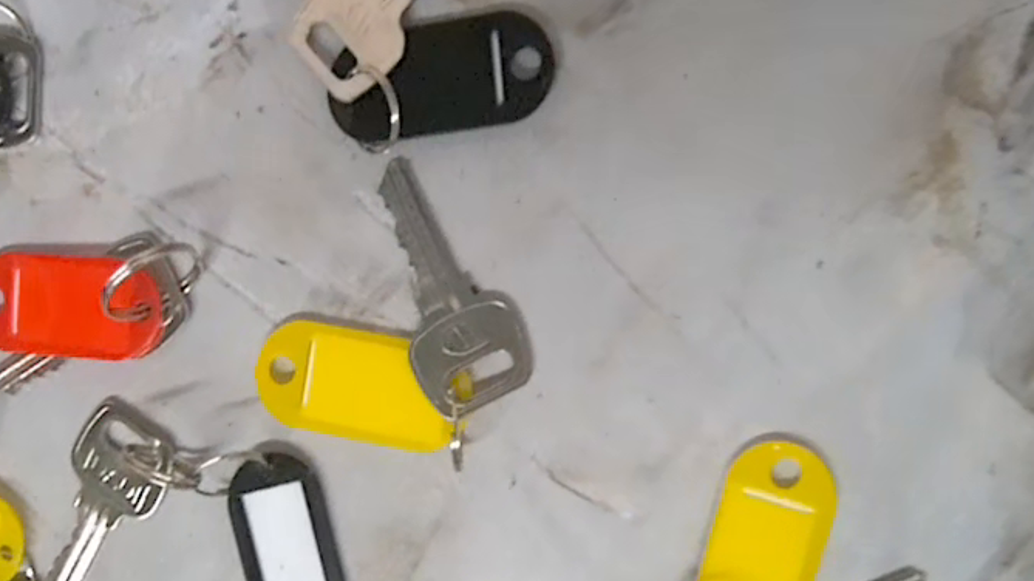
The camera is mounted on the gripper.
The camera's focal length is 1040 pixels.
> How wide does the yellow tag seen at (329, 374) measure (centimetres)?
2.3 centimeters
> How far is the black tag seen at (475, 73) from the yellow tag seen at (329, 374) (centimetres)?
6.8 centimeters
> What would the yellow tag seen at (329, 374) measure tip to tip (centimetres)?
4.0 centimeters
